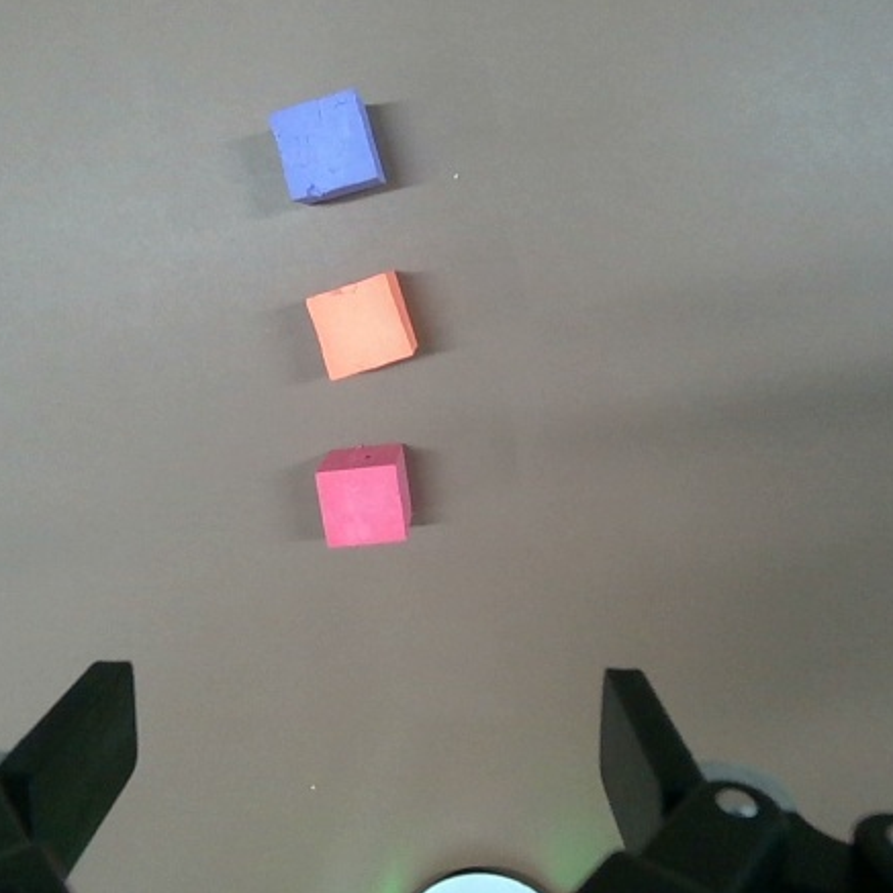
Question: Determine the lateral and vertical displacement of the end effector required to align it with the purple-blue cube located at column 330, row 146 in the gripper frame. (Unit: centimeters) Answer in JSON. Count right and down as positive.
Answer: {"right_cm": -5.0, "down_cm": -20.8}

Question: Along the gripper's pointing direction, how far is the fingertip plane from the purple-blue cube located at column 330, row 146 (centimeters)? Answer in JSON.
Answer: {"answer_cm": 38.4}

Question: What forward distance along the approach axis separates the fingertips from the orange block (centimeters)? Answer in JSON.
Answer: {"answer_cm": 41.3}

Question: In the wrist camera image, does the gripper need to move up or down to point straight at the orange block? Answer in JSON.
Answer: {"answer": "up"}

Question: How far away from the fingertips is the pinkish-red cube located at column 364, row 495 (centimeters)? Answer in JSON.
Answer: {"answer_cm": 41.5}

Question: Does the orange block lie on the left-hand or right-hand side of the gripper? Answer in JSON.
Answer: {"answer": "left"}

